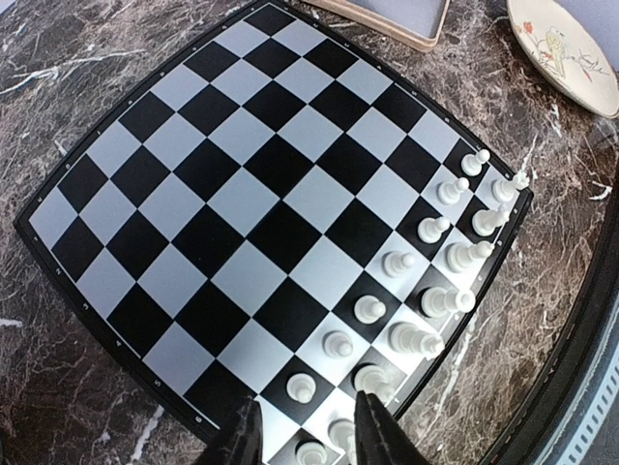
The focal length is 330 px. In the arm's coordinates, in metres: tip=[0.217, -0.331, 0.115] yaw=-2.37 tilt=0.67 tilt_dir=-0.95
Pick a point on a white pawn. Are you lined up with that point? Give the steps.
White pawn: at (430, 230)
Spot straight below the gripper: (290, 367)
Gap right in the picture ≈ 0.084 m
Gap up in the picture ≈ 0.078 m
Picture right, in the arm's axes = (cos(yaw), sin(yaw)) = (cos(-2.37), sin(-2.37)) = (-0.717, -0.697)
Picture up, in the arm's axes = (-sin(yaw), cos(yaw)) = (0.697, -0.717)
Move = gap right × picture right + gap up × picture up = 0.084 × (-0.717, -0.697) + 0.078 × (0.697, -0.717) = (-0.006, -0.114) m
Goal = tip + move = (0.217, -0.331) + (-0.006, -0.114) = (0.211, -0.445) m
Length of the move = √((-0.006)² + (-0.114)²) = 0.114 m
Lined up (within 0.02 m)? 0.114 ≥ 0.02, so no
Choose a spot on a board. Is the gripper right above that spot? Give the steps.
Board: at (214, 230)
Spot straight below the gripper: (290, 367)
Gap right in the picture ≈ -0.044 m
Gap up in the picture ≈ 0.078 m
Picture right, in the arm's axes = (cos(yaw), sin(yaw)) = (cos(-2.37), sin(-2.37)) = (-0.717, -0.697)
Picture up, in the arm's axes = (-sin(yaw), cos(yaw)) = (0.697, -0.717)
Move = gap right × picture right + gap up × picture up = -0.044 × (-0.717, -0.697) + 0.078 × (0.697, -0.717) = (0.086, -0.025) m
Goal = tip + move = (0.217, -0.331) + (0.086, -0.025) = (0.303, -0.356) m
Length of the move = √(0.086² + (-0.025)²) = 0.090 m
Lined up (within 0.02 m)? 0.090 ≥ 0.02, so no
